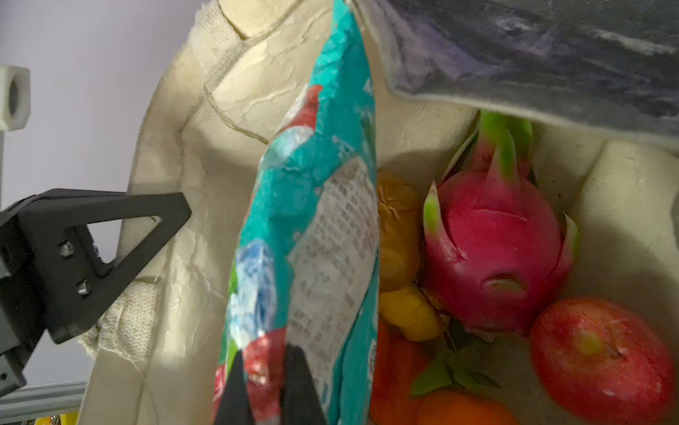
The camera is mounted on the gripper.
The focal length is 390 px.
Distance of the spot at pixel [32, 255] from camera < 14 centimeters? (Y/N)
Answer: N
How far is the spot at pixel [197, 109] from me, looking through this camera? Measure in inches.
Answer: 8.5 inches
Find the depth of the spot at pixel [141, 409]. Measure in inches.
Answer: 9.0 inches
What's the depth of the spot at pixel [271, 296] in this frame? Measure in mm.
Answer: 82 millimeters
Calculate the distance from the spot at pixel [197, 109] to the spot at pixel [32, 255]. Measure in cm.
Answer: 11.2 centimeters
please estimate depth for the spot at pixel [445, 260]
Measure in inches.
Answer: 11.1 inches
